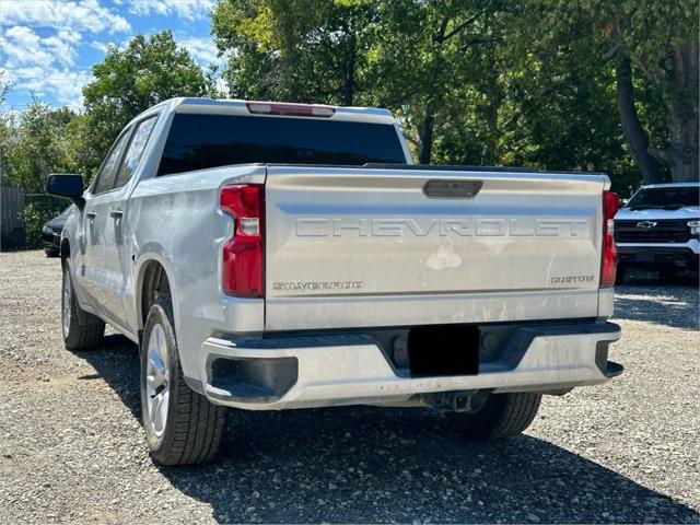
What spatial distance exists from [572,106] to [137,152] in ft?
81.0

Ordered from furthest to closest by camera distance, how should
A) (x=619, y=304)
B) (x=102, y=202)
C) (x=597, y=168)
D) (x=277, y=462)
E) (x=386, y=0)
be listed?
1. (x=597, y=168)
2. (x=386, y=0)
3. (x=619, y=304)
4. (x=102, y=202)
5. (x=277, y=462)

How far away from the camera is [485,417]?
4.77m

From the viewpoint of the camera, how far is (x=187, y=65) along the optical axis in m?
38.0

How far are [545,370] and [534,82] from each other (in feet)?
62.5

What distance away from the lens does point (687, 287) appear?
1413 centimetres

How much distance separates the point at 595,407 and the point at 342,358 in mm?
2949

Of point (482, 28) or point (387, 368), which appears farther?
point (482, 28)

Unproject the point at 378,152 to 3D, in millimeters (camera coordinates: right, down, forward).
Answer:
(205, -779, 5648)

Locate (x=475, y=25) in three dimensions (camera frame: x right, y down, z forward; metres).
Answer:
(3.72, -7.03, 23.69)

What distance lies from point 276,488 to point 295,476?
0.62ft

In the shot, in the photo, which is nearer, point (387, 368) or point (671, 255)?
point (387, 368)

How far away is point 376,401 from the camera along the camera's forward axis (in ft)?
11.7

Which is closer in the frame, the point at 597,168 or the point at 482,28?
the point at 482,28

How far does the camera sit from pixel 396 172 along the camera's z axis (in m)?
3.55

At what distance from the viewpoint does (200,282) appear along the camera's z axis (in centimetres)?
360

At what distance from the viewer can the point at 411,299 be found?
3.60 meters

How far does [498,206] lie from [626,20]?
1224 centimetres

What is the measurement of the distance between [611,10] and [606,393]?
981 cm

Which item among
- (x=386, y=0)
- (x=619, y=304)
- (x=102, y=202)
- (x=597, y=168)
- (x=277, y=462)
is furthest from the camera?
(x=597, y=168)

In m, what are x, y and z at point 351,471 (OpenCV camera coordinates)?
(0.01, 1.10, 4.20)

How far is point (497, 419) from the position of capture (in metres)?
4.66

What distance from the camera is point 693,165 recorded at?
17.2 m
